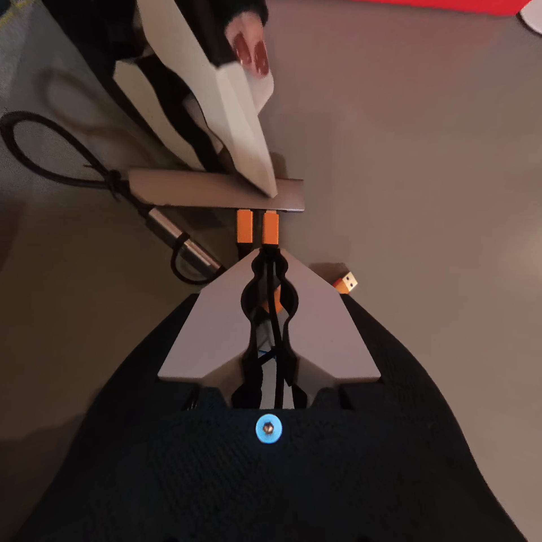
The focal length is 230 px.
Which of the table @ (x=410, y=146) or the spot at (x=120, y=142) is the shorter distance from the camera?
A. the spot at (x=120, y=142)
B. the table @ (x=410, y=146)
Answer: A
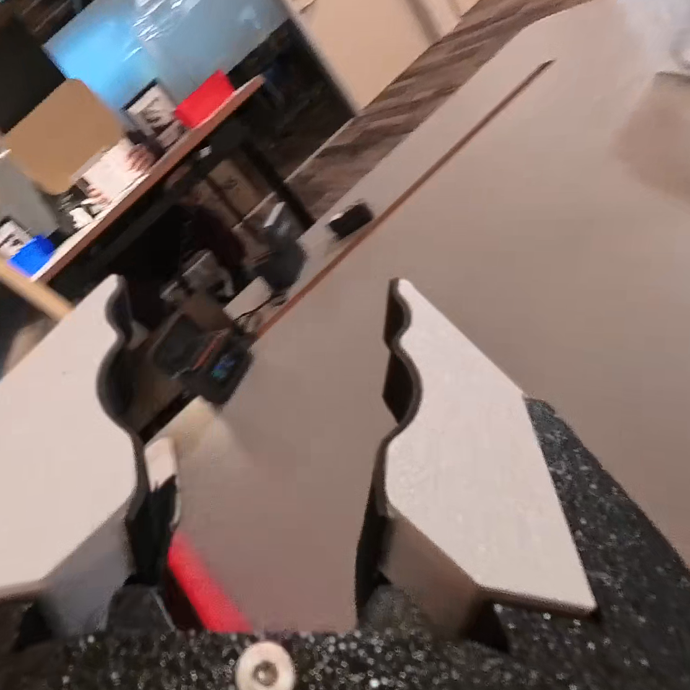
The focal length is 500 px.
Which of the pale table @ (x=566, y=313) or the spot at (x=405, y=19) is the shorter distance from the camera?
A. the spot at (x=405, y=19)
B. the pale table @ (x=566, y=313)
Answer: B
